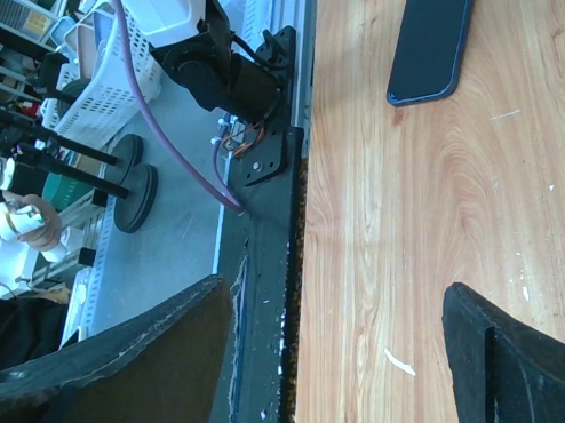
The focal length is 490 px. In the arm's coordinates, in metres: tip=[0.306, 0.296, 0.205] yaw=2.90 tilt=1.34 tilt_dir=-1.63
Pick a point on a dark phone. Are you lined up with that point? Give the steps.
Dark phone: at (431, 42)
Going straight down, the gripper lands at: (553, 358)
Gap right in the picture: about -0.058 m
Gap up in the picture: about 0.268 m
Picture right, in the arm's axes = (cos(yaw), sin(yaw)) = (cos(2.90), sin(2.90)) = (-0.971, 0.239)
Picture up, in the arm's axes = (-sin(yaw), cos(yaw)) = (-0.239, -0.971)
Move = gap right * picture right + gap up * picture up = -0.058 * (-0.971, 0.239) + 0.268 * (-0.239, -0.971) = (-0.008, -0.274) m
Goal = tip + move = (0.306, 0.296) + (-0.008, -0.274) = (0.298, 0.022) m
Distance to move = sqrt((-0.008)^2 + (-0.274)^2) = 0.274 m
Lined up (within 0.02 m)? 0.274 >= 0.02, so no
